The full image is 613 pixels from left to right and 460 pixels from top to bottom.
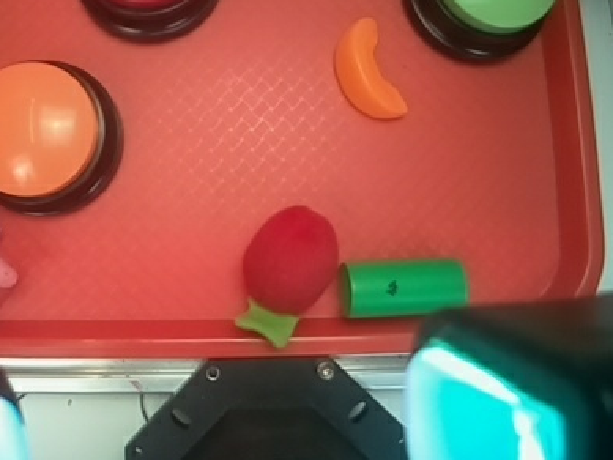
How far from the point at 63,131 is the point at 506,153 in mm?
250

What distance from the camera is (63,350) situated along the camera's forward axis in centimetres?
26.0

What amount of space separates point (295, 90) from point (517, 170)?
139 millimetres

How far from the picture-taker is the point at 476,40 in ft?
0.995

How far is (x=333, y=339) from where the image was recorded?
0.936 ft

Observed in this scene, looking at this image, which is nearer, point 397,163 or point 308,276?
point 308,276

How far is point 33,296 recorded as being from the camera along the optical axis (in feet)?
0.878

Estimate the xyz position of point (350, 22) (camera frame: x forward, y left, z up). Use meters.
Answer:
(0.308, -0.027, 0.123)

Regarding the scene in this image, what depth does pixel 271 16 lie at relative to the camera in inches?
11.80

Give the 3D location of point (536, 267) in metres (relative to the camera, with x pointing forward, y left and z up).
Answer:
(0.320, -0.133, -0.021)

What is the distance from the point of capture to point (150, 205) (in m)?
0.281

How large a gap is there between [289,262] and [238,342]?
0.172ft

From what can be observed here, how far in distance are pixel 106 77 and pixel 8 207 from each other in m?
0.091

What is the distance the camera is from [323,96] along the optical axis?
302 millimetres

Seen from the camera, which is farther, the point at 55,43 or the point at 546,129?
the point at 546,129

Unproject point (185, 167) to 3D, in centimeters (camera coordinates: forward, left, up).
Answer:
(28.5, 6.7, 3.5)

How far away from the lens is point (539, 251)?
1.053ft

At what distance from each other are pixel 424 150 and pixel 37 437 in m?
0.272

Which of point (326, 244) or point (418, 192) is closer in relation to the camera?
point (326, 244)

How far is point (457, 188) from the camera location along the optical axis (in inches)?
12.34

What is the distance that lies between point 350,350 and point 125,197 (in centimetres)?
14.8
